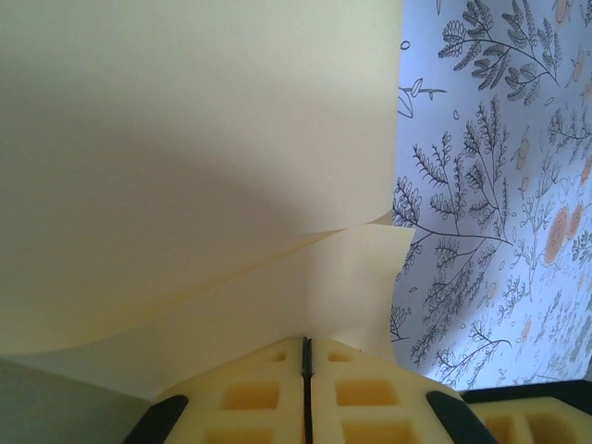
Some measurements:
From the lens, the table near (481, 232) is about 6 inches away.
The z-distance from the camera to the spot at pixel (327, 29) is 3 inches.
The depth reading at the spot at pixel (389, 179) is 4 inches.
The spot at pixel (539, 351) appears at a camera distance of 11 inches.
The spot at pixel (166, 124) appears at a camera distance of 2 inches.
